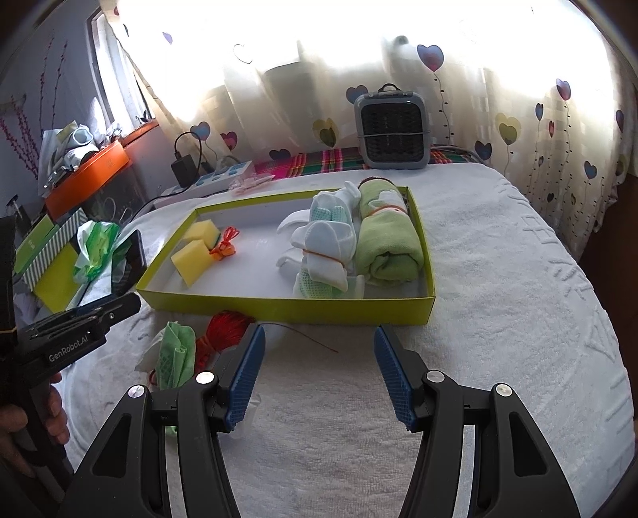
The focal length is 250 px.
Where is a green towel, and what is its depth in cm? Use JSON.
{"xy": [388, 254], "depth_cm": 17.4}
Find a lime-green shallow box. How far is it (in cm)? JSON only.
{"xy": [247, 283], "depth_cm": 22.5}
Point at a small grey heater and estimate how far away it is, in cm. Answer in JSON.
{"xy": [393, 124], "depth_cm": 31.5}
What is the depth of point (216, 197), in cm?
40.2
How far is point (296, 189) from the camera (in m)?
0.36
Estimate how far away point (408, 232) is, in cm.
17.4
